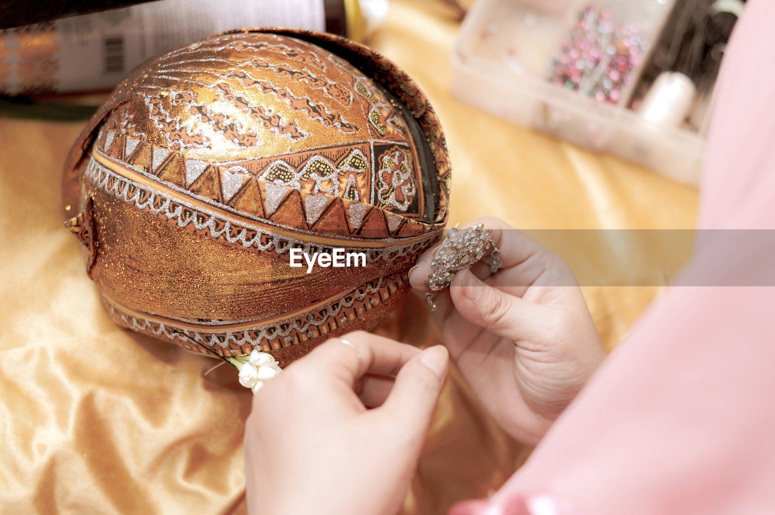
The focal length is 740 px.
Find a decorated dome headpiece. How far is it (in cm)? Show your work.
Position in the image: (259, 193)
Edges: (79, 237), (445, 146)
Span in the image = sqrt((445 - 79)^2 + (237 - 146)^2) = 377 px
Real span ≈ 19.7 cm
Depth = focal length * real span / span in the image = 740 * 19.7 / 377 = 38.7 cm
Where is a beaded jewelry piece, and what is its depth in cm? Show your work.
Position in the image: (460, 256)
Edges: (425, 294), (490, 230)
Span in the image = sqrt((490 - 425)^2 + (294 - 230)^2) = 91 px
Real span ≈ 5.0 cm
Depth = focal length * real span / span in the image = 740 * 5.0 / 91 = 40.7 cm
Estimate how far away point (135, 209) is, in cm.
37.5
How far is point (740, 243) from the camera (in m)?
0.287
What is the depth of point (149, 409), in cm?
47.9
